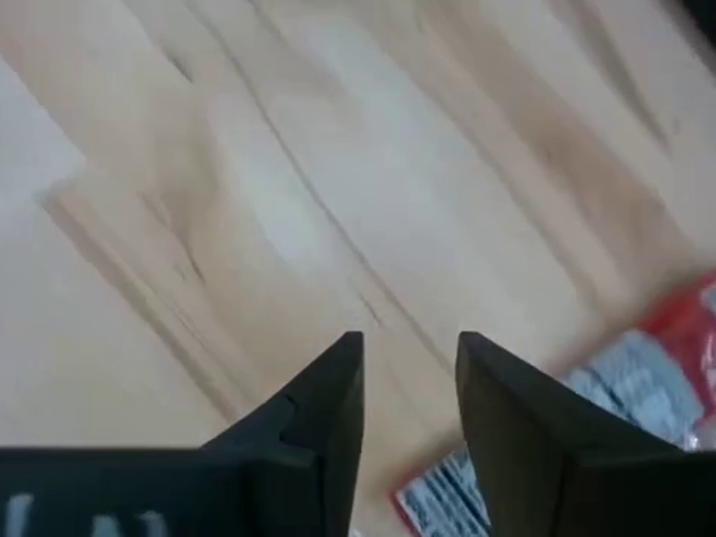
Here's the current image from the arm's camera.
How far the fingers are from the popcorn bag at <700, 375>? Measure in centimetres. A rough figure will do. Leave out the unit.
12
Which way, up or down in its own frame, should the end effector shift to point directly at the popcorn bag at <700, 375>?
down
